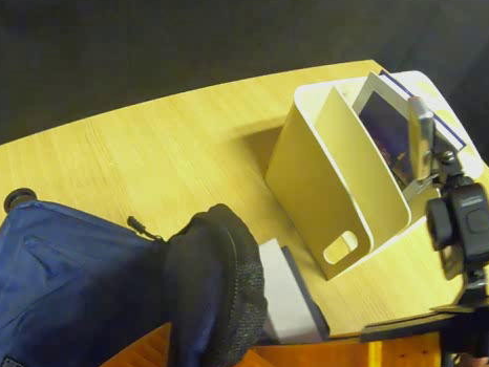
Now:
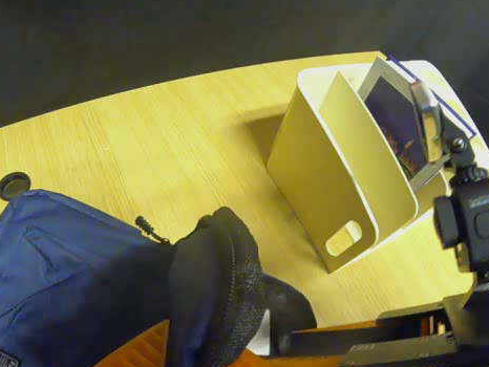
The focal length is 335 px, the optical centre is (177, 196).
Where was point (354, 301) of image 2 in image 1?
[352, 307]
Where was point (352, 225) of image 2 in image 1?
[348, 235]
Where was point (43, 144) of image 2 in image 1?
[47, 160]
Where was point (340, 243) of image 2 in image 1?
[337, 252]
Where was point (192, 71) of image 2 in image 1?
[191, 86]
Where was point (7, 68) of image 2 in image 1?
[11, 86]
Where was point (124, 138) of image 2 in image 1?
[126, 153]
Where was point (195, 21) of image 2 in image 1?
[194, 38]
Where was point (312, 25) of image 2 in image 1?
[307, 38]
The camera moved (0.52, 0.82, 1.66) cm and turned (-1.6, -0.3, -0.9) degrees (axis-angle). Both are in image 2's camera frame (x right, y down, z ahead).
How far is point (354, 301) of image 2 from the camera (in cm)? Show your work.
Match in image 1: (352, 307)
Lens distortion: too large to triangulate
Depth by eye ≈ 40.3 cm
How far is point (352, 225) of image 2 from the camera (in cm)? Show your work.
Match in image 1: (348, 235)
Lens distortion: too large to triangulate
Depth by eye ≈ 43.0 cm
